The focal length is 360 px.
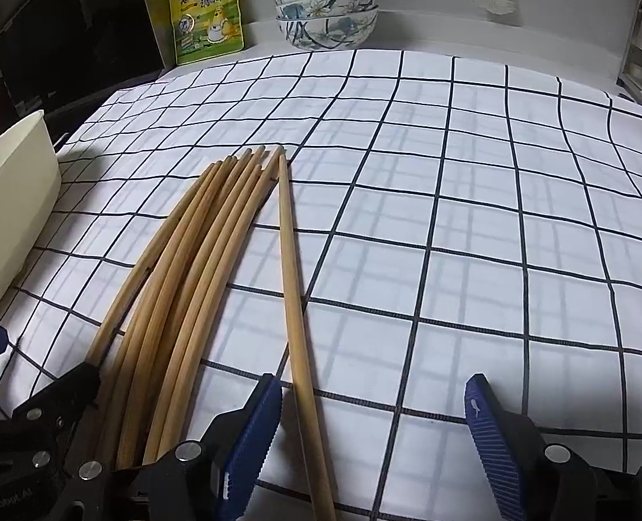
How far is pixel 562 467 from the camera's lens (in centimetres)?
5.5

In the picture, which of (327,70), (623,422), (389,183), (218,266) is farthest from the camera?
(327,70)

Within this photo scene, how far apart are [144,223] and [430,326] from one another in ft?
0.596

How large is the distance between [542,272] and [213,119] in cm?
28.0

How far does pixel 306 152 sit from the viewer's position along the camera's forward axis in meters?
0.227

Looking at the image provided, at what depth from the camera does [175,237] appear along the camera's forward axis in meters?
0.185

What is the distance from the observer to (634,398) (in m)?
0.092

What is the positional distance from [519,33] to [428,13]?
122 millimetres

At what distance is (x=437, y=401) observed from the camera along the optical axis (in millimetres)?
114

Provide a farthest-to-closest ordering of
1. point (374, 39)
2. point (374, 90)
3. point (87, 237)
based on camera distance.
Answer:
point (374, 39), point (374, 90), point (87, 237)

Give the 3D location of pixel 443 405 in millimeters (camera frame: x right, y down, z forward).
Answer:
(42, 51, 112)

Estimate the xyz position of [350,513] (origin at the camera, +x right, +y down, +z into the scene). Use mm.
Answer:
(7, 81, 93)

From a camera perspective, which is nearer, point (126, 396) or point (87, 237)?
point (126, 396)

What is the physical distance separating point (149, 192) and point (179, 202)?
0.046 metres

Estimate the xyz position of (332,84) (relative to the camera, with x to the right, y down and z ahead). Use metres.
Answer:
(0.005, -0.160, 0.294)

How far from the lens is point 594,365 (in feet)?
0.349

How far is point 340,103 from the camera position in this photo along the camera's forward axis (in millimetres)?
270

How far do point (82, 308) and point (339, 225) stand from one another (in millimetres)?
155

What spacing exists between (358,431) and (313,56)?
0.335 m

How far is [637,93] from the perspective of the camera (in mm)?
260

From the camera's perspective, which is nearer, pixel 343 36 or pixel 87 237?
pixel 87 237

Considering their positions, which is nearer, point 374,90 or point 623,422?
point 623,422

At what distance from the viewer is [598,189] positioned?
171 millimetres
